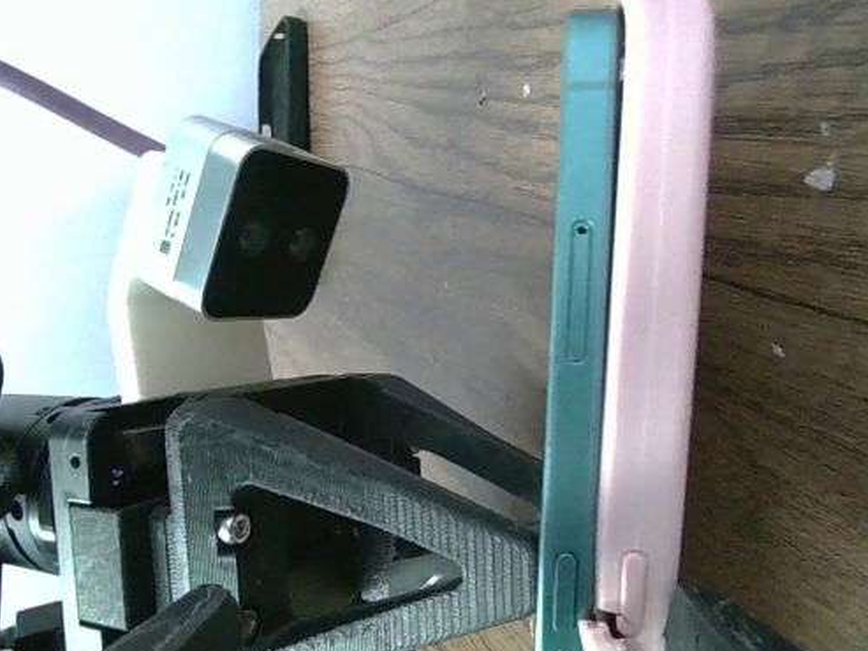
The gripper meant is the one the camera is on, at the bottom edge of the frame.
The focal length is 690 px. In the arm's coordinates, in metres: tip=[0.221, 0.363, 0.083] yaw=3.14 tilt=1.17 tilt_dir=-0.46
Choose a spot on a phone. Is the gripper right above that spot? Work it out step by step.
Phone: at (590, 73)
Going straight down, the gripper lands at: (790, 567)
Offset right in the picture ≈ 0.011 m, ignoring height (the point only appears left of the landing spot because of the viewpoint)
Offset up in the picture ≈ 0.075 m
Picture right, in the arm's axes = (cos(yaw), sin(yaw)) = (cos(3.14), sin(3.14)) = (-1.000, 0.002)
Picture up, in the arm's axes = (-sin(yaw), cos(yaw)) = (-0.002, -1.000)
Move = offset right × picture right + offset up × picture up = 0.011 × (-1.000, 0.002) + 0.075 × (-0.002, -1.000) = (-0.011, -0.075) m
Goal = tip + move = (0.221, 0.363) + (-0.011, -0.075) = (0.210, 0.288) m
Length of the move = √((-0.011)² + (-0.075)²) = 0.076 m
Lined up (within 0.02 m)? 0.076 ≥ 0.02, so no
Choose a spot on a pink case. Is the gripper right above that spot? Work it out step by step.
Pink case: at (668, 50)
Going straight down, the gripper lands at: (790, 567)
Offset right in the picture ≈ 0.017 m, ignoring height (the point only appears left of the landing spot because of the viewpoint)
Offset up in the picture ≈ 0.077 m
Picture right, in the arm's axes = (cos(yaw), sin(yaw)) = (cos(3.14), sin(3.14)) = (-1.000, 0.002)
Picture up, in the arm's axes = (-sin(yaw), cos(yaw)) = (-0.002, -1.000)
Move = offset right × picture right + offset up × picture up = 0.017 × (-1.000, 0.002) + 0.077 × (-0.002, -1.000) = (-0.017, -0.077) m
Goal = tip + move = (0.221, 0.363) + (-0.017, -0.077) = (0.204, 0.286) m
Length of the move = √((-0.017)² + (-0.077)²) = 0.079 m
Lined up (within 0.02 m)? 0.079 ≥ 0.02, so no
